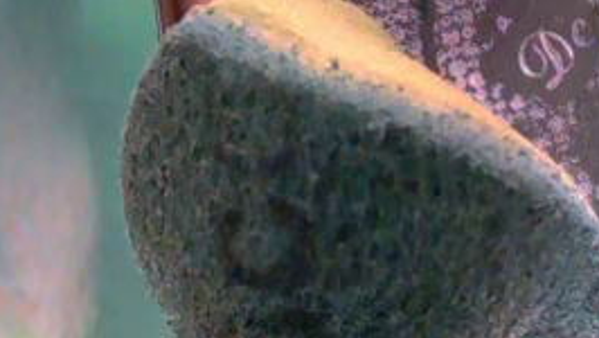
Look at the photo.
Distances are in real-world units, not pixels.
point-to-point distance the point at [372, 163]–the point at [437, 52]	144 mm
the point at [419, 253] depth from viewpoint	66 mm
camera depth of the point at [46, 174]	226 mm
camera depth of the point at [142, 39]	204 mm
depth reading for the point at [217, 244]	68 mm
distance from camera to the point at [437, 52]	200 mm
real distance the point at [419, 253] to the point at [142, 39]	155 mm
